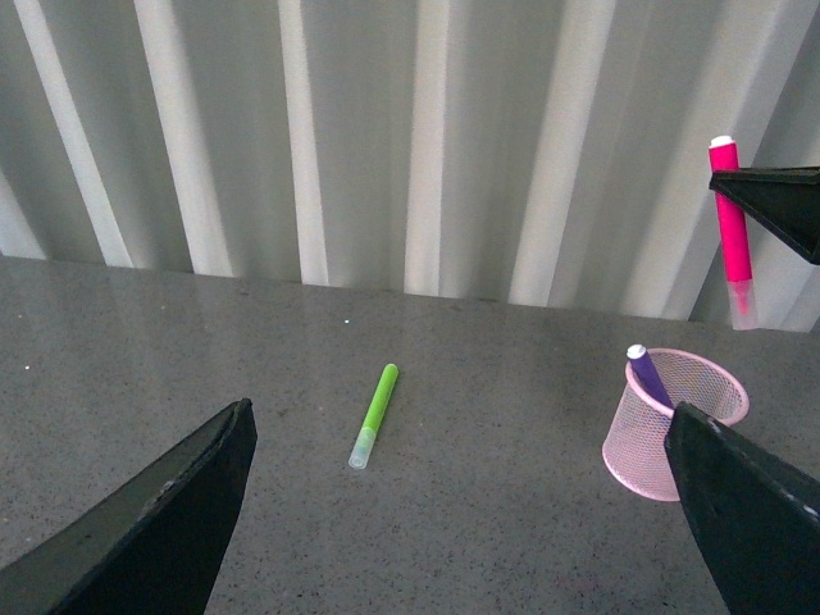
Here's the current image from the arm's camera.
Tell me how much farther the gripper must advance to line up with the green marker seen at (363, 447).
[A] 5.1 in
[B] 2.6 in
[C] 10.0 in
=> C
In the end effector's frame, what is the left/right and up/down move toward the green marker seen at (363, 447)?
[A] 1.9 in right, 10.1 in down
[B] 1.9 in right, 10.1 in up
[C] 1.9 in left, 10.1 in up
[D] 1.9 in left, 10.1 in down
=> D
